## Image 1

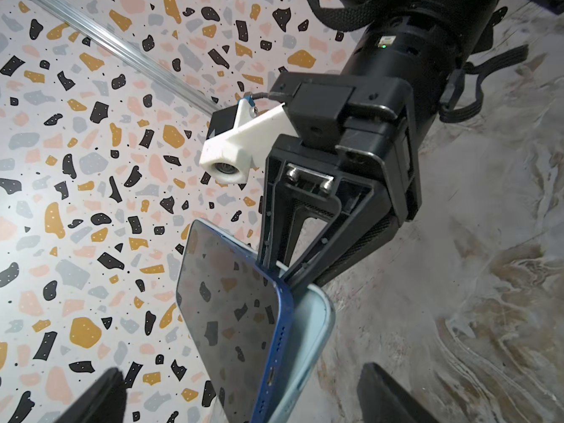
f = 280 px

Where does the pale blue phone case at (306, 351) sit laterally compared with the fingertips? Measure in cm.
3.2 centimetres right
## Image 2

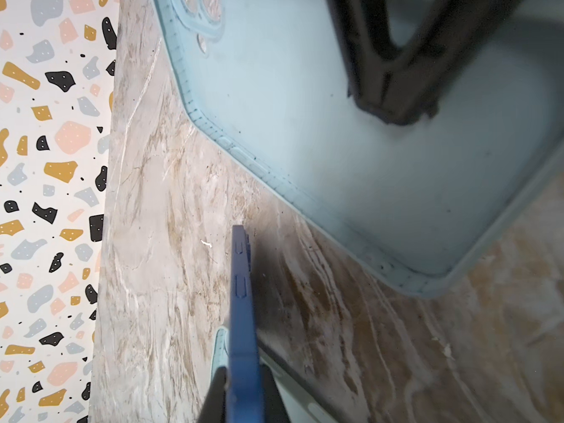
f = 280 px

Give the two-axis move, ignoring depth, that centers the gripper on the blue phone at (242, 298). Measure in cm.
0.2 centimetres right; 2.2 centimetres up
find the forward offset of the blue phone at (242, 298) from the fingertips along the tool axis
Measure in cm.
1.6 centimetres
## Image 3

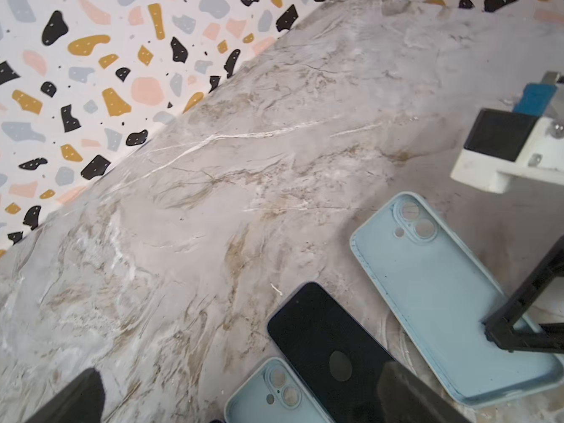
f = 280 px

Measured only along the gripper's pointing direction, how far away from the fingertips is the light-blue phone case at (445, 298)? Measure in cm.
11.2 centimetres
